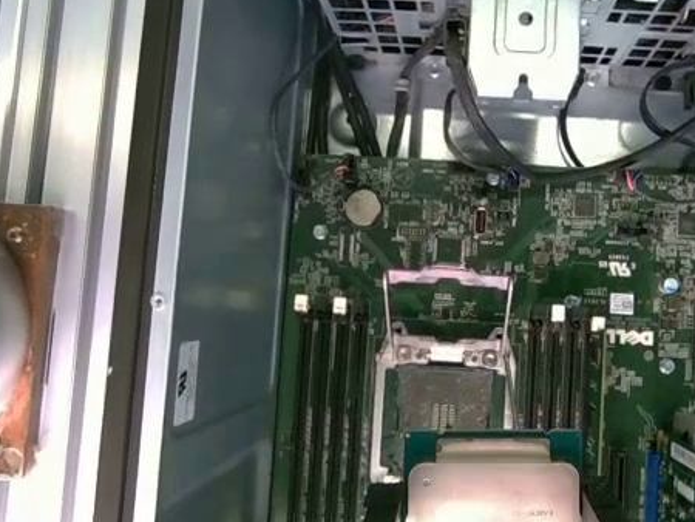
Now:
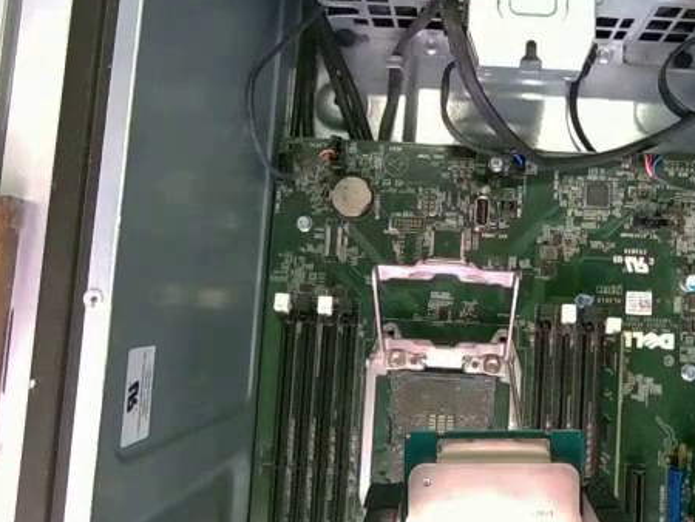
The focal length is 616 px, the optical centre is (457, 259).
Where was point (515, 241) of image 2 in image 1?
[510, 248]
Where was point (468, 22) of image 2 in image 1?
[468, 57]
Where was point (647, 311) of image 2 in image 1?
[629, 311]
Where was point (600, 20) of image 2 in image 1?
[586, 49]
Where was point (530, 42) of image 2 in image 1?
[522, 76]
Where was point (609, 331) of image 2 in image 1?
[594, 328]
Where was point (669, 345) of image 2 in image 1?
[649, 341]
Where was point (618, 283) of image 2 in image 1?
[603, 285]
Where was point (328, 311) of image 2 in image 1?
[342, 310]
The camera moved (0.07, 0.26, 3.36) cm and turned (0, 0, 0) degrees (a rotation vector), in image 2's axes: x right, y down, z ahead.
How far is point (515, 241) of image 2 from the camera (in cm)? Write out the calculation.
In image 1: (510, 248)
Lens distortion: small
Without the rotation = (510, 248) rotated by (0, 0, 0) degrees = (510, 248)
Disparity in y = 248 - 241 = 7 px, too small to triangulate
Depth ≈ 30.7 cm
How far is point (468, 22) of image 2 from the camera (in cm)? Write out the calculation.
In image 1: (468, 57)
Lens distortion: small
Without the rotation = (468, 57) rotated by (0, 0, 0) degrees = (468, 57)
Disparity in y = 57 - 22 = 35 px
Pixels from centre = 57 - 259 = -202 px
Depth = (focal length · move down - pixels from centre · move ahead) / disparity = (616 · 0.26 - (-202) · 3.36) / 35 = (160.16 - (-678.72)) / 35 = 838.88 / 35 = 24.0 cm
